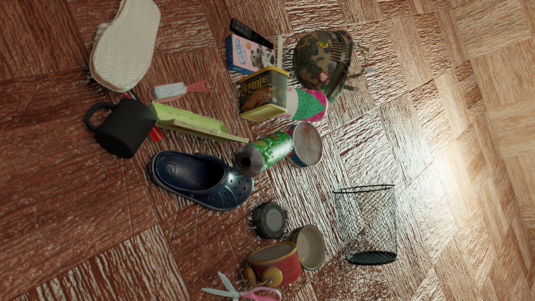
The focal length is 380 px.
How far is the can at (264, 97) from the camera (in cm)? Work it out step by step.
Edge pixels: (264, 67), (264, 119)
Real span ~ 13.1 cm
Span in pixels = 119 - 67 = 52 px
Distance from the camera = focal length * real span / span in pixels = 380 * 13.1 / 52 = 95.7 cm
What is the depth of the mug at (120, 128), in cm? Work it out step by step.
Edge pixels: (93, 105), (144, 140)
Real span ~ 11.7 cm
Span in pixels = sqrt((144 - 93)**2 + (140 - 105)**2) = 62 px
Distance from the camera = focal length * real span / span in pixels = 380 * 11.7 / 62 = 71.7 cm
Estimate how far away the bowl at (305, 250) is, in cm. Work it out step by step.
Edge pixels: (295, 228), (318, 267)
Real span ~ 11.8 cm
Span in pixels = sqrt((318 - 295)**2 + (267 - 228)**2) = 45 px
Distance from the camera = focal length * real span / span in pixels = 380 * 11.8 / 45 = 99.6 cm
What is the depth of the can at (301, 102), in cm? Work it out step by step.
Edge pixels: (275, 116), (325, 98)
Real span ~ 14.8 cm
Span in pixels = sqrt((325 - 275)**2 + (116 - 98)**2) = 53 px
Distance from the camera = focal length * real span / span in pixels = 380 * 14.8 / 53 = 106.1 cm
